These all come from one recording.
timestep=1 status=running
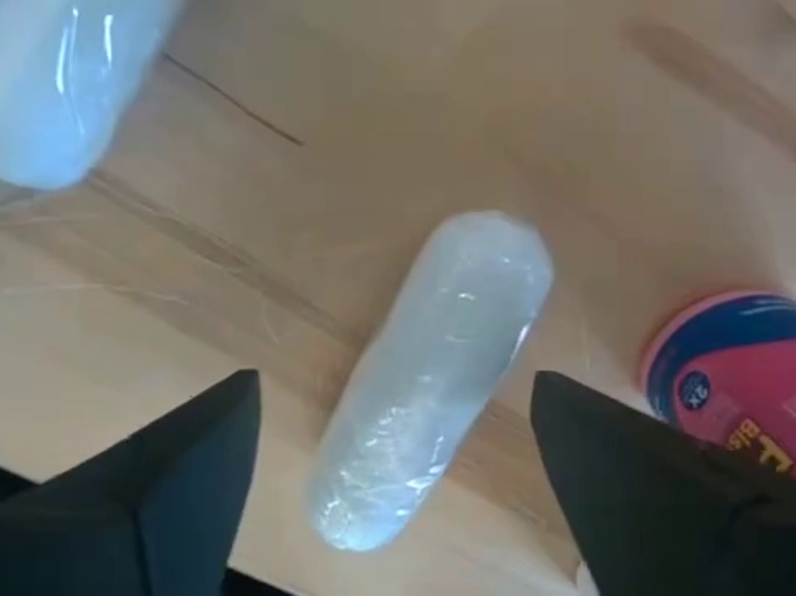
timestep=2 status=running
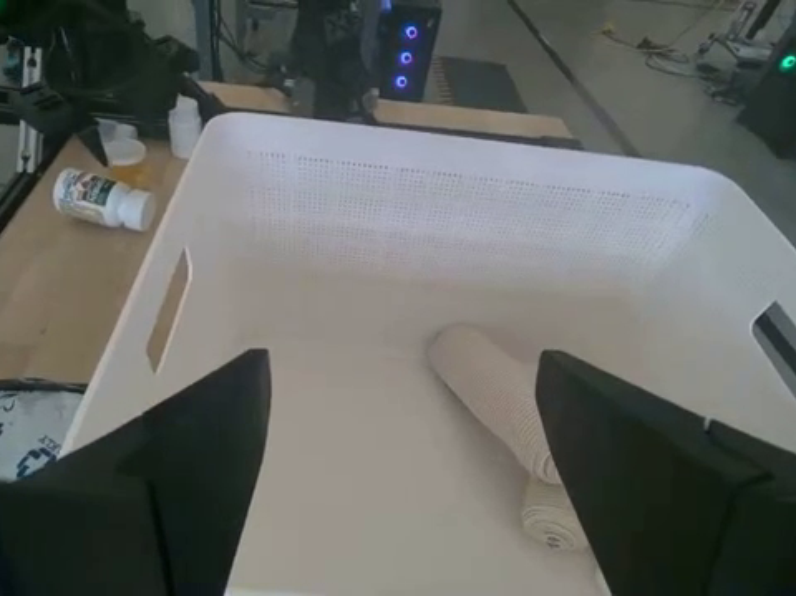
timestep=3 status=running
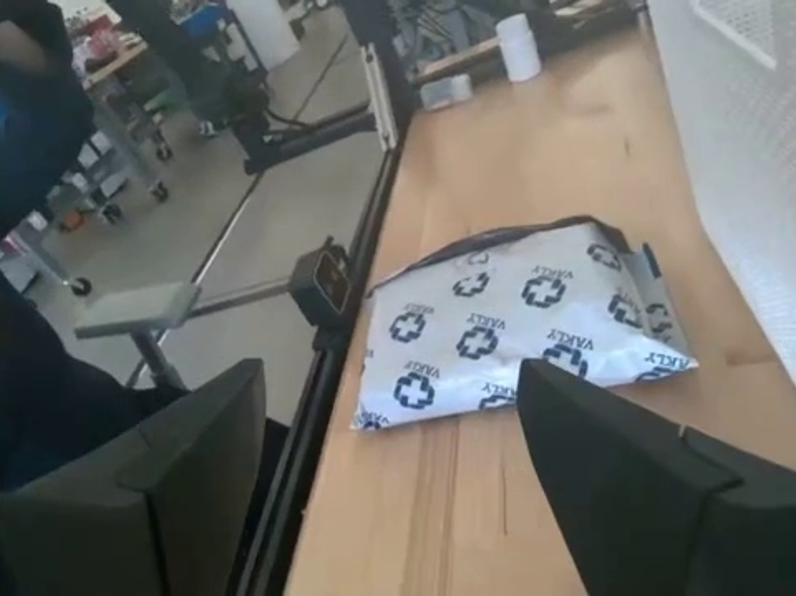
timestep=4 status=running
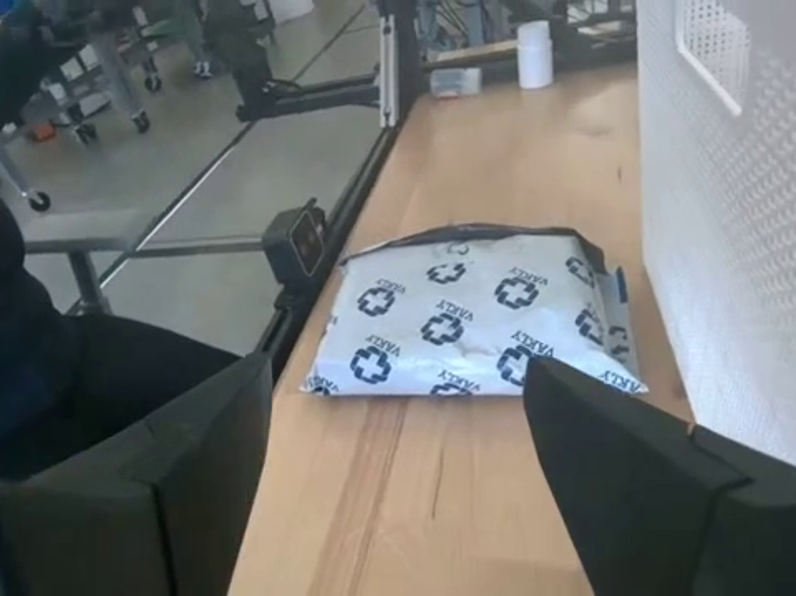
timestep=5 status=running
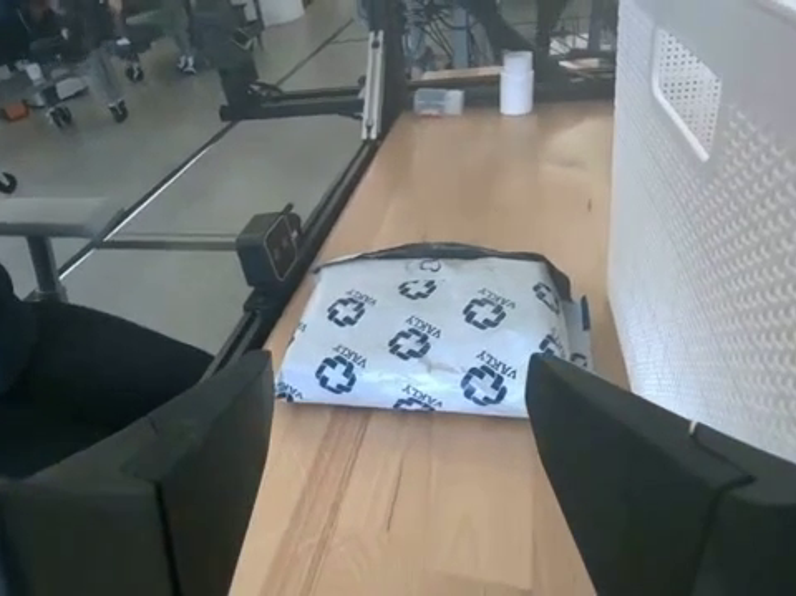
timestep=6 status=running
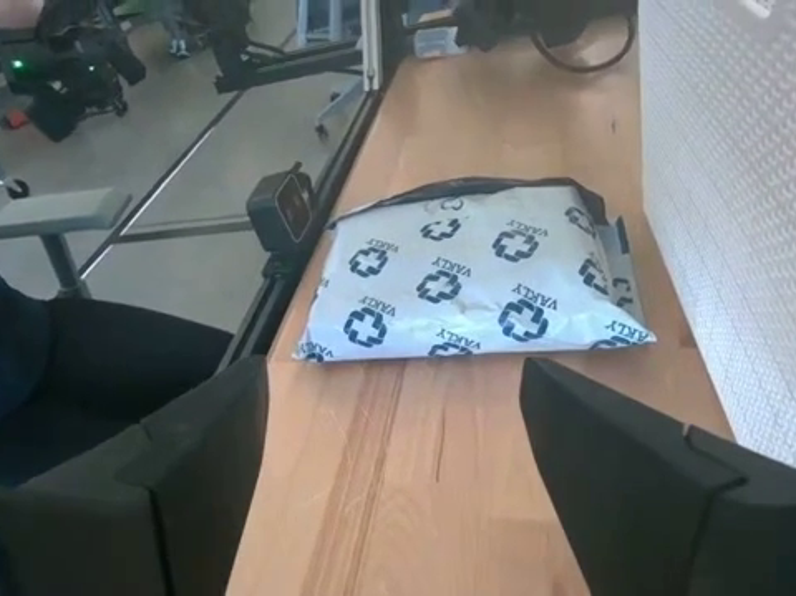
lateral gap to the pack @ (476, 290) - Right by 5.8 centimeters.
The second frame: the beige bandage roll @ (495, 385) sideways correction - Right by 11.5 centimeters.
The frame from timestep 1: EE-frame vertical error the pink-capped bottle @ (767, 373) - Up by 0.9 centimeters.
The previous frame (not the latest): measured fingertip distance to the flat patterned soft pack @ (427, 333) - 20.7 centimeters.
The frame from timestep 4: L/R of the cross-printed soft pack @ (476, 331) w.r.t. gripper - Right.
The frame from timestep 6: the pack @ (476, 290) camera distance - 28.3 centimeters.
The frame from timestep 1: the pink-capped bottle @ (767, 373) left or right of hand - Right.
